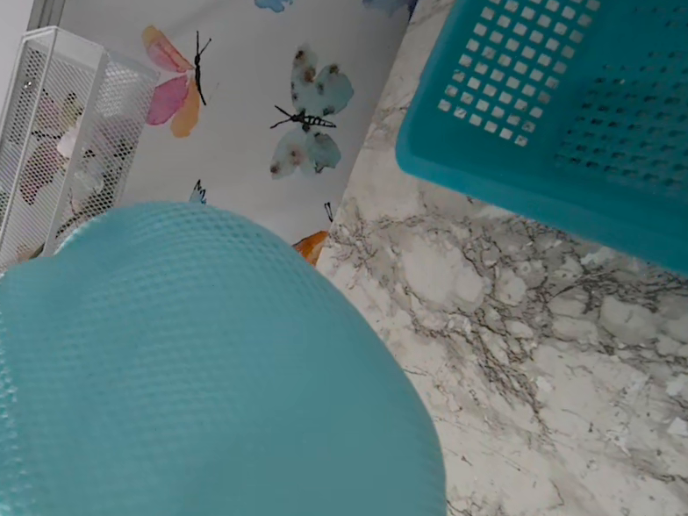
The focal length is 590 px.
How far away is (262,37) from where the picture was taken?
745 mm

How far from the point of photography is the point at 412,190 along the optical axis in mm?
648

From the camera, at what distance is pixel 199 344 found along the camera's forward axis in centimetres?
12.9

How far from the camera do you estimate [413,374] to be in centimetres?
56.7

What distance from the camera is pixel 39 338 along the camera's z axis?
11.7cm

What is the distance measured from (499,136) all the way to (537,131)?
2.8cm

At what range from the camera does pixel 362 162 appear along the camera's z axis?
2.415 feet

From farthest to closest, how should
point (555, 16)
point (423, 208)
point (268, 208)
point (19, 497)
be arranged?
point (268, 208) → point (423, 208) → point (555, 16) → point (19, 497)

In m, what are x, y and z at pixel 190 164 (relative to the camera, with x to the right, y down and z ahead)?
(-0.192, -0.110, 0.734)

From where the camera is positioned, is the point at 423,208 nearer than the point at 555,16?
No

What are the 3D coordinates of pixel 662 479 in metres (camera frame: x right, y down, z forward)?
(0.173, 0.121, 0.393)

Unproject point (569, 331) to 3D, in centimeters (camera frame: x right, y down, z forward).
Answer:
(14.7, 5.1, 46.9)

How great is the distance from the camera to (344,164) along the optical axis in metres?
0.831

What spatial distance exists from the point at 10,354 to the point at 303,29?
708 mm

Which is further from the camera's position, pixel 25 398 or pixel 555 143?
pixel 555 143

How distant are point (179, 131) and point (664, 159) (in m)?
0.480

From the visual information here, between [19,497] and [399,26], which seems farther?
[399,26]

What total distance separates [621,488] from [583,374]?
73mm

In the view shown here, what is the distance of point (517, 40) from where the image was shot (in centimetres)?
51.1

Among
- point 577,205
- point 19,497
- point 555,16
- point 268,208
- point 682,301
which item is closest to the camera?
point 19,497

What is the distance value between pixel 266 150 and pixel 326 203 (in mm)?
110

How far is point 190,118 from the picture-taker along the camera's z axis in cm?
72.3

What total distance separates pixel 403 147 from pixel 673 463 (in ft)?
0.836
